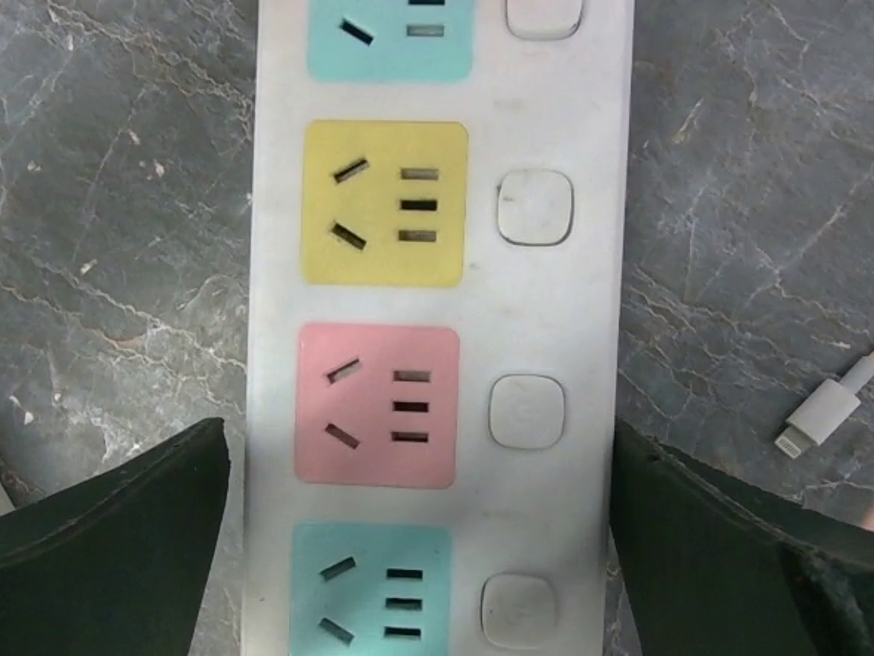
Which direction, right or left, must x grow across the image so that the glossy white power strip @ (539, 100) gets a smaller x than the yellow outlet @ (385, 166)? left
Pulling a string tight with the glossy white power strip as the anchor and the yellow outlet @ (385, 166) as the far end, which way does it stretch in the image, left or right? left
Sliding a ruler held flat across the picture from its bottom edge upward, which of the glossy white power strip or the teal outlet @ (368, 567) does the ruler reach first? the teal outlet
Cropping in from just one edge, from which edge, top or bottom, would the teal outlet @ (368, 567) survive longer than the glossy white power strip? top
